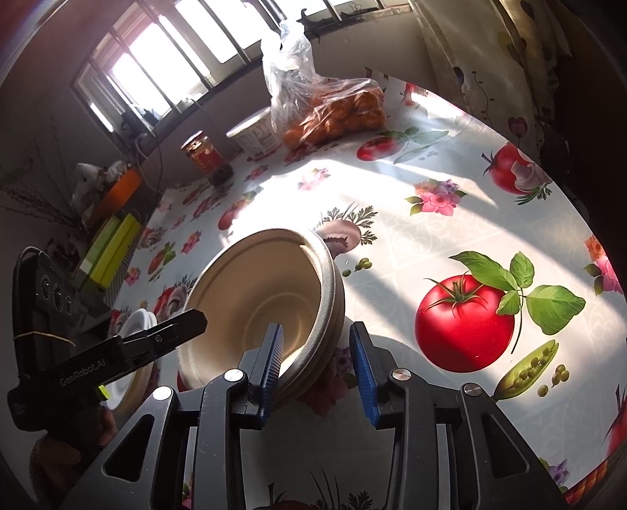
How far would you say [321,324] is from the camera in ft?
0.358

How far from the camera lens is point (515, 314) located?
11.2 centimetres

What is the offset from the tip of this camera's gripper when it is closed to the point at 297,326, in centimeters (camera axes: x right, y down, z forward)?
(-1.2, 0.6, 3.9)

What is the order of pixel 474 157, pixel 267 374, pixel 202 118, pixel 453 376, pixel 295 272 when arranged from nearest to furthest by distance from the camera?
pixel 267 374 → pixel 453 376 → pixel 295 272 → pixel 474 157 → pixel 202 118

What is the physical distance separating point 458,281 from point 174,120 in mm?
867

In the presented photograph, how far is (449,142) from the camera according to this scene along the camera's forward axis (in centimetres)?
23.2

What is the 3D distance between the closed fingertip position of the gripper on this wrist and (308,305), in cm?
4.4

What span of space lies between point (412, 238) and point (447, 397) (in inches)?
5.62

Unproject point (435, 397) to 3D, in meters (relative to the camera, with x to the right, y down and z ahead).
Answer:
(0.044, 0.046, 0.069)

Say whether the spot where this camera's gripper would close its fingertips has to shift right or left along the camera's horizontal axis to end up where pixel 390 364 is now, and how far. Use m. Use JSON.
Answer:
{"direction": "right", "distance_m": 0.029}

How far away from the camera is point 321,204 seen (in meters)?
0.273

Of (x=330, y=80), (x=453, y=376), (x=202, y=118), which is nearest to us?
(x=453, y=376)

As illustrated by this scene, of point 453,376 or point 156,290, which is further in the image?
point 156,290

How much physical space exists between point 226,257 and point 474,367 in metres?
0.198

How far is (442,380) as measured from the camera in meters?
0.117

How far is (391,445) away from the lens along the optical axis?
10.7cm

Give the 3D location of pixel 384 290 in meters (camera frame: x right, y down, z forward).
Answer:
(0.053, 0.017, 0.173)

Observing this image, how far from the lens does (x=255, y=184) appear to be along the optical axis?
16.16 inches

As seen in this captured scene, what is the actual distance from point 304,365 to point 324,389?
2.40 inches

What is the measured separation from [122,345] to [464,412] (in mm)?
156

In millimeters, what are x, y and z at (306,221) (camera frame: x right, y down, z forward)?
(-8, -51, 268)

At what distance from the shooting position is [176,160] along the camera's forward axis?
2.246 feet

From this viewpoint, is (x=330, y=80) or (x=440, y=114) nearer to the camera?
(x=440, y=114)

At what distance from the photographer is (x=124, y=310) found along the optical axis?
0.423 meters

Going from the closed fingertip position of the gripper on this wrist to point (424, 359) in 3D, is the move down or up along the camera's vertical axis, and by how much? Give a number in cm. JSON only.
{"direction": "down", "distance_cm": 2.1}

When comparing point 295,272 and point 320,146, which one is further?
point 320,146

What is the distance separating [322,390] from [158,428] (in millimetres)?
120
